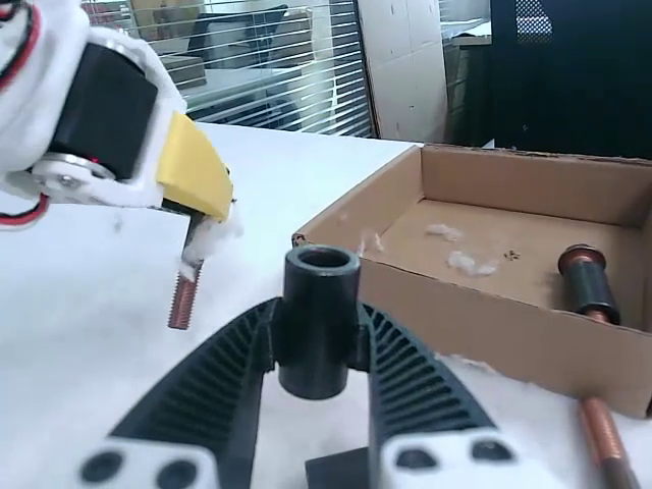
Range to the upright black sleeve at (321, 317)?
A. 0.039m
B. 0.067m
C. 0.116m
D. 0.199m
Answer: C
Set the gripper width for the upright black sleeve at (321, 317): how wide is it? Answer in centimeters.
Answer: 2.1cm
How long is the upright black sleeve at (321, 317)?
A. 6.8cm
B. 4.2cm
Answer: B
